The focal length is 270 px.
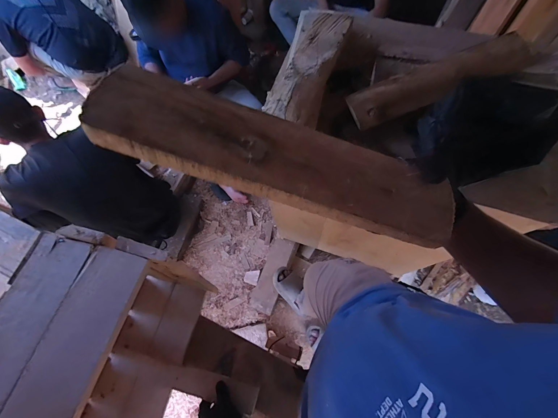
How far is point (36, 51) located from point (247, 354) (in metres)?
2.027

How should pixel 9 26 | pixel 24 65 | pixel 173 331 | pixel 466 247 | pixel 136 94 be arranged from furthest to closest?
pixel 24 65 > pixel 9 26 > pixel 173 331 > pixel 466 247 > pixel 136 94

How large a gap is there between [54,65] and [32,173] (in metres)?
1.062

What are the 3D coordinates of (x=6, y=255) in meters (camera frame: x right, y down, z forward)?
(-0.828, 0.142, 0.816)

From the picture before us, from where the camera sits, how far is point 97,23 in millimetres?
1596

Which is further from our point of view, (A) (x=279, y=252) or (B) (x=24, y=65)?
(B) (x=24, y=65)

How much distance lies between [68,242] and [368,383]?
48.9 centimetres

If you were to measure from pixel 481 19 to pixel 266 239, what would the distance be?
1524mm

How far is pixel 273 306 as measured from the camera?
1.306m

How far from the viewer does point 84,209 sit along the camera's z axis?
1120 millimetres

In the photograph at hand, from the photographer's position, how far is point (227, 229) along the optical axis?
1.527 metres

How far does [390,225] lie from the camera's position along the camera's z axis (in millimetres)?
280

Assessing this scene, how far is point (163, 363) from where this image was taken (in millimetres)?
661

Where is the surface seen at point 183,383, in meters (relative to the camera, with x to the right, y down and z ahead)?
(-0.230, 0.419, 0.646)

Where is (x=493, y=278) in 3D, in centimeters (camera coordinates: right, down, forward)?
(28.8, 9.3, 36.2)

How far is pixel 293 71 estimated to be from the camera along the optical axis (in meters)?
0.573

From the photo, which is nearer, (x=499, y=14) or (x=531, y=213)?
(x=531, y=213)

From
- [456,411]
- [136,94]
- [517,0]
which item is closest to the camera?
[456,411]

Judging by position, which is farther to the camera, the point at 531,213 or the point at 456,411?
the point at 531,213

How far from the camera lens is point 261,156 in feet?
0.882

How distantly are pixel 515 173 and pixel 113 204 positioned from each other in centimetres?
138.7

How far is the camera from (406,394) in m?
0.262

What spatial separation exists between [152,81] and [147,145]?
7.4 cm
